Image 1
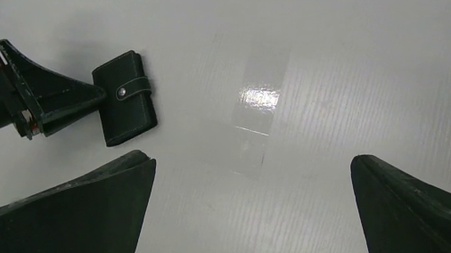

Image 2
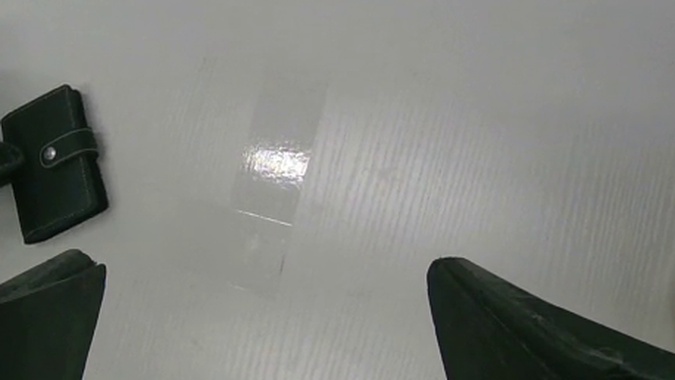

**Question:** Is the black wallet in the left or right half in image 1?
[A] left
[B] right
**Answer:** A

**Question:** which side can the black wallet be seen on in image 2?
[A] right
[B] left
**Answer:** B

